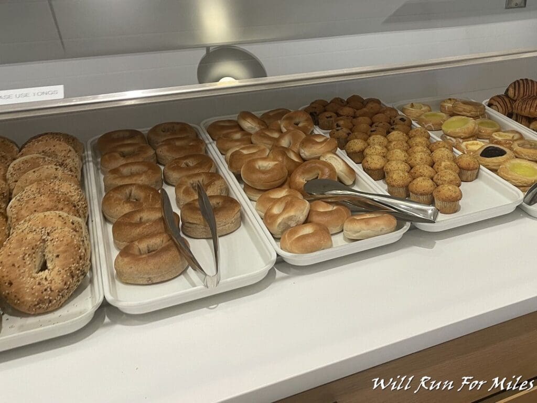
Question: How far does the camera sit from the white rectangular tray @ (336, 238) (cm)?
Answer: Approximately 133.1cm.

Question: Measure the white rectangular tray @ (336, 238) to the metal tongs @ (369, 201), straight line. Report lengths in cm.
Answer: Approximately 9.6cm.

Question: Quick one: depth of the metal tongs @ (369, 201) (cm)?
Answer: Approximately 135.5cm.

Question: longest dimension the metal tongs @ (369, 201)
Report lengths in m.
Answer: Approximately 0.257m.

